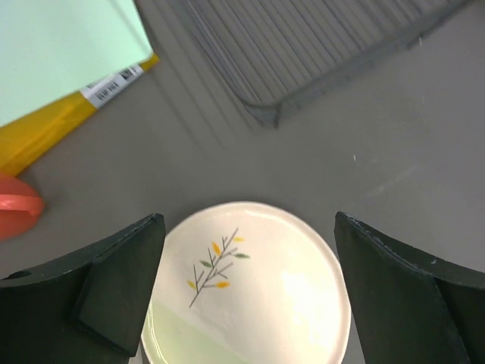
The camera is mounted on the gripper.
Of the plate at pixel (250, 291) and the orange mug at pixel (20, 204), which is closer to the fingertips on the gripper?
the plate

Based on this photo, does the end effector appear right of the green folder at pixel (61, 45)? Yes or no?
yes

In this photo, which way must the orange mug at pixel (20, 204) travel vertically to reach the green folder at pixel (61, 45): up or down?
up

